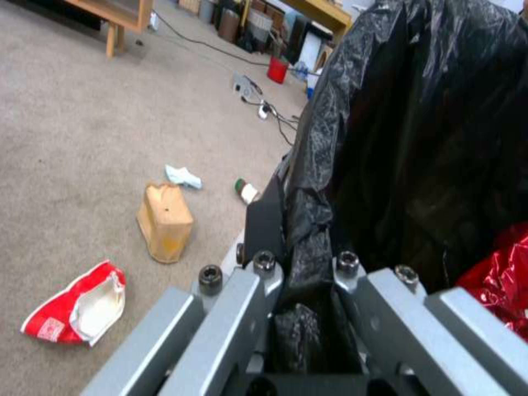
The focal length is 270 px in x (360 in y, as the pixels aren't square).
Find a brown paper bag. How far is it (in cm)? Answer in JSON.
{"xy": [165, 221], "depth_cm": 64.0}
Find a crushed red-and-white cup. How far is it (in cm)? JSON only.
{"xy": [77, 306], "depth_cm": 44.6}
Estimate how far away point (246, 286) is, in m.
0.09
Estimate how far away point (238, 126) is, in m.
1.49
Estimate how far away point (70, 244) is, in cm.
58.8
